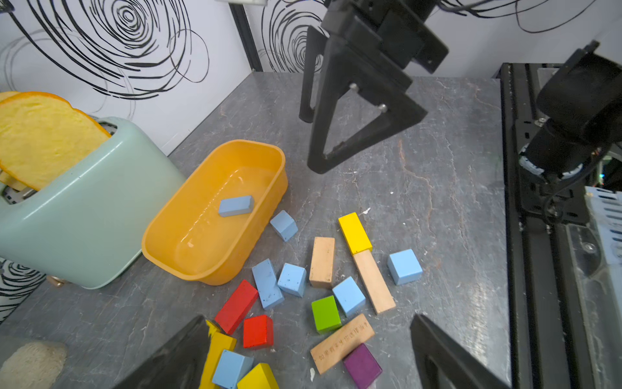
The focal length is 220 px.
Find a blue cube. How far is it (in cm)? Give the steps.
Pixel: (283, 223)
Edge pixels: (275, 216), (293, 235)
Size in the image = √((293 − 275)² + (235 − 216)²) = 26 px
True size ≈ 4.1 cm
Depth = focal length × true size / size in the image = 220 × 4.1 / 26 = 34.7 cm
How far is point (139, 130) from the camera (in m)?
0.35
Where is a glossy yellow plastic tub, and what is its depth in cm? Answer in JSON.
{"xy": [199, 245], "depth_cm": 37.9}
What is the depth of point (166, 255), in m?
0.35
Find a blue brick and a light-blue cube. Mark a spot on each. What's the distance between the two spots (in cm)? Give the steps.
Blue brick: pixel (270, 296), depth ≈ 29.7 cm
Light-blue cube: pixel (405, 266), depth ≈ 27.3 cm
Gap across the image ≈ 17.8 cm
Depth gap = 29.7 − 27.3 = 2.4 cm
Distance = √(gap across the image² + depth gap²) = √(17.8² + 2.4²) = 18.0 cm
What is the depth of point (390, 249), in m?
0.32
